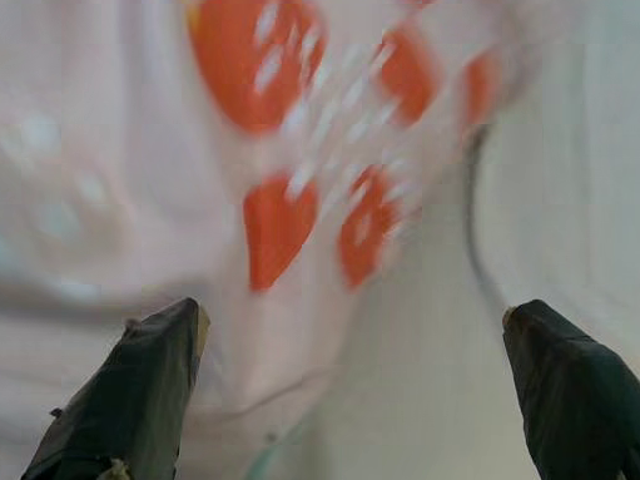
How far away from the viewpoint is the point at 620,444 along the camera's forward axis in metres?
0.068

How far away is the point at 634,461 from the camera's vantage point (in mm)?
65

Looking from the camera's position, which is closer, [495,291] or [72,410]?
[72,410]

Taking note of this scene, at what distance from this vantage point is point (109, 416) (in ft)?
0.225

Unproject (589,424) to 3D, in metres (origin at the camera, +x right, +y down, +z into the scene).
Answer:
(0.039, 0.027, 0.075)

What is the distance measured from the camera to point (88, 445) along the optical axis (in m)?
0.064

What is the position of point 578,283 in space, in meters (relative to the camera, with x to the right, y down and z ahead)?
(0.204, 0.035, 0.414)

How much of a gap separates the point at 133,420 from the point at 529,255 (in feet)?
1.370

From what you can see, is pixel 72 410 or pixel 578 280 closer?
pixel 72 410

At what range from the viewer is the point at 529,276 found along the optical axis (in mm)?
428

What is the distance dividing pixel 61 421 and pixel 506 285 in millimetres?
404

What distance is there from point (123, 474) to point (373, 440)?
1.083 feet

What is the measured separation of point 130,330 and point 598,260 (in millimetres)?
423

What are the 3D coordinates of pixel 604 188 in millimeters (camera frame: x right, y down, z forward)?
(245, -44, 455)

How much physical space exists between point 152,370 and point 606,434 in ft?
0.214

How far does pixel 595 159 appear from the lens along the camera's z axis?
0.465 metres

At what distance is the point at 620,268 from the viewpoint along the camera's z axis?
41.3cm

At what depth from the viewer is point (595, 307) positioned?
0.397 metres

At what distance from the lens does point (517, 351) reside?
10.2 cm

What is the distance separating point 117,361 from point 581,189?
46.0 cm
